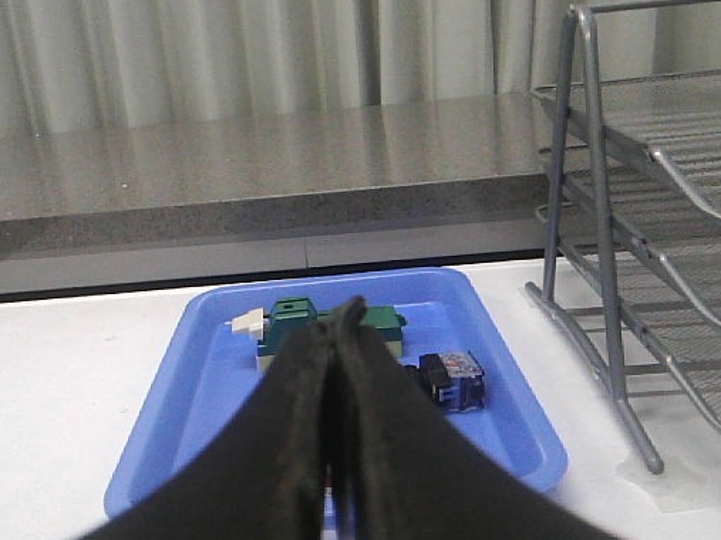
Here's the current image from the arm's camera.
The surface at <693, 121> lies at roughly 24.3 inches from the camera.
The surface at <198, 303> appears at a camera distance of 25.4 inches.
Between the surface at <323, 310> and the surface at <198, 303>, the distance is 4.6 inches.
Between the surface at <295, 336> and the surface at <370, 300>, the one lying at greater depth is the surface at <370, 300>.
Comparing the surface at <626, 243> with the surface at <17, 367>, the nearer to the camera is the surface at <626, 243>.
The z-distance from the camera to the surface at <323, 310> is 26.3 inches.
